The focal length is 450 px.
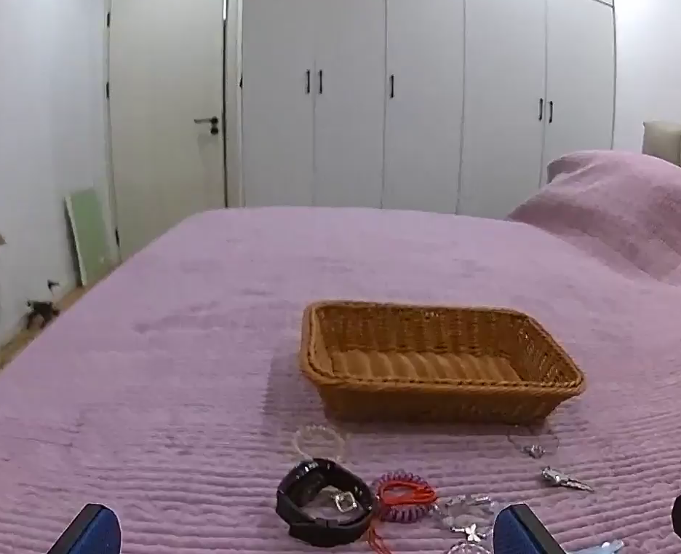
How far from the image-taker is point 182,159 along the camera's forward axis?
8.678 ft

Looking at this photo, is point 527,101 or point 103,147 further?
point 103,147

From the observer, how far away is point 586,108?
7.023ft

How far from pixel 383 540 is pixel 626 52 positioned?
2793 millimetres

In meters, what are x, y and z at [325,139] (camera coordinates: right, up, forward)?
(-0.070, 0.741, 2.327)

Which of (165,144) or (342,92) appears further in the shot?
(165,144)

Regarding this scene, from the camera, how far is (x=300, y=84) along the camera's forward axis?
2.273 meters

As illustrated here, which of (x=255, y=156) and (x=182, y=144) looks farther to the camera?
(x=182, y=144)

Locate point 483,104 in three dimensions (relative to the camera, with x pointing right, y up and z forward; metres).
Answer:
(0.762, 0.958, 2.222)

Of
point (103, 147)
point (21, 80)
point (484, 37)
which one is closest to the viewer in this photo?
point (21, 80)

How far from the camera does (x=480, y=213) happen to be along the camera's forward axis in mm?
2332

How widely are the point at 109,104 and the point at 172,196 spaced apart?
2.759 ft

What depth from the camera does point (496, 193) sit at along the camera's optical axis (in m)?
2.302

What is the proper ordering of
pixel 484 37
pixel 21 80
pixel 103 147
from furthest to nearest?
pixel 103 147 > pixel 484 37 > pixel 21 80

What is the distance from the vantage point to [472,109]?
2.236 meters

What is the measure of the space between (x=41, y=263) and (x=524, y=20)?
112.85 inches

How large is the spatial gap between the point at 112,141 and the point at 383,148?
5.808ft

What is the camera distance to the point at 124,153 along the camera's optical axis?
267.0cm

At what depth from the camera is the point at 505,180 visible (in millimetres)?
2285

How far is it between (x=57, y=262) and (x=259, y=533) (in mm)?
2389

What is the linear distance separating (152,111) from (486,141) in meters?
2.005

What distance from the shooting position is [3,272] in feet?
5.310

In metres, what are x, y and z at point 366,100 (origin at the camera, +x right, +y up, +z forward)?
(0.146, 0.951, 2.279)
